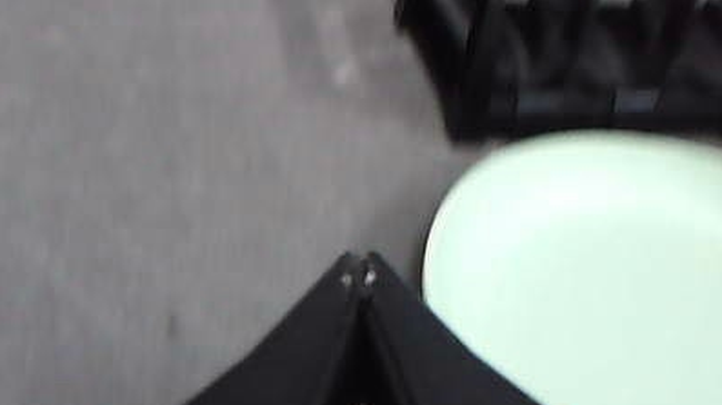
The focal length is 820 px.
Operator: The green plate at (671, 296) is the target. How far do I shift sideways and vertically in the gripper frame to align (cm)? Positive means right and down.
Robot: [11.7, 10.1]
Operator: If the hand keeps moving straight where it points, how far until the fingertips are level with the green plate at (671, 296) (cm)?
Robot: 15.2
